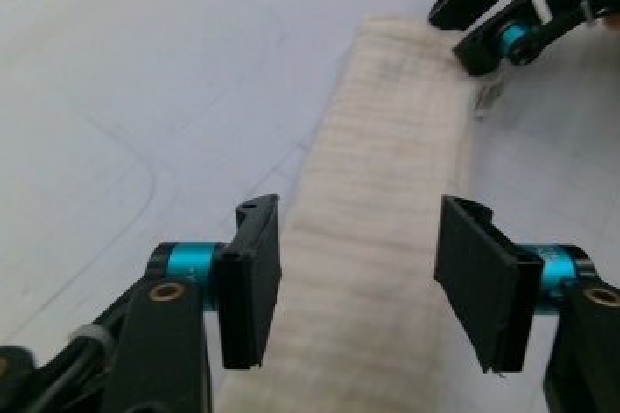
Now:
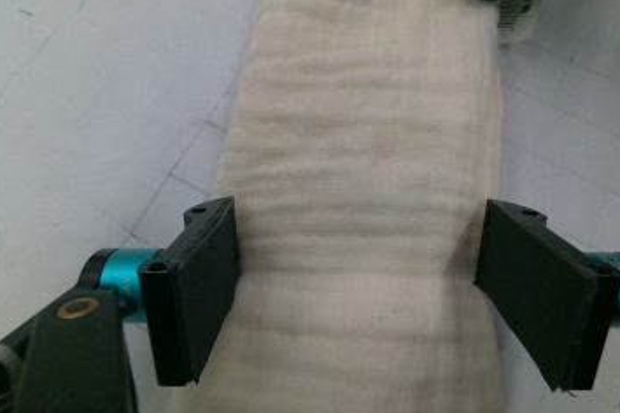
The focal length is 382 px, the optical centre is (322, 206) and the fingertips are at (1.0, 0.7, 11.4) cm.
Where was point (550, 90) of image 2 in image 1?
[516, 149]
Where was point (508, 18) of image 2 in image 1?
[488, 105]
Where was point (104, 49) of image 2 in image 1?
[248, 102]
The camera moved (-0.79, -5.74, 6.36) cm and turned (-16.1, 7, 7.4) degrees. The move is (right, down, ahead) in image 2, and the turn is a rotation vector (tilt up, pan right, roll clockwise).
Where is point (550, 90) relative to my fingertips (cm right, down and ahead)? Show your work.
Same point in image 1: (516, 149)
Lens distortion: small
With the camera's turn undone = (516, 149) rotated by (16.1, -7, -7.4) degrees = (459, 14)
Parallax in x = 459 − 550 = -91 px
Pixels from centre = 459 − 322 = 137 px
Depth = (focal length × move right − pixels from centre × move ahead) ÷ parallax = (382 × (-0.79) − 137 × 6.36) ÷ (-91) = (-301.78 − 871.32) ÷ (-91) = -1173.1 ÷ (-91) = 12.9 cm
Right of the camera = (x − centre x) × depth ÷ focal length = (550 − 322) × 12.9 ÷ 382 = 7.7 cm
Down from the camera = (y − centre y) × depth ÷ focal length = (90 − 206) × 12.9 ÷ 382 = -3.9 cm
From the fingertips = (right, down, depth) − fingertips = (7.7, -3.9, 12.9) − (1.0, 0.7, 11.4) = (6.7, -4.6, 1.5) cm
Between the fingers? no
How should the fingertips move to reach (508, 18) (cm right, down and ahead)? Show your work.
Same point in image 1: (488, 105)
Lens distortion: small
With the camera's turn undone = (488, 105) rotated by (16.1, -7, -7.4) degrees = (430, -35)
Parallax in x = 430 − 508 = -78 px
Pixels from centre = 430 − 322 = 108 px
Depth = (focal length × move right − pixels from centre × move ahead) ÷ parallax = (382 × (-0.79) − 108 × 6.36) ÷ (-78) = (-301.78 − 686.88) ÷ (-78) = -988.66 ÷ (-78) = 12.7 cm
Right of the camera = (x − centre x) × depth ÷ focal length = (508 − 322) × 12.7 ÷ 382 = 6.2 cm
Down from the camera = (y − centre y) × depth ÷ focal length = (18 − 206) × 12.7 ÷ 382 = -6.3 cm
From the fingertips = (right, down, depth) − fingertips = (6.2, -6.3, 12.7) − (1.0, 0.7, 11.4) = (5.2, -7.0, 1.3) cm
Between the fingers? no
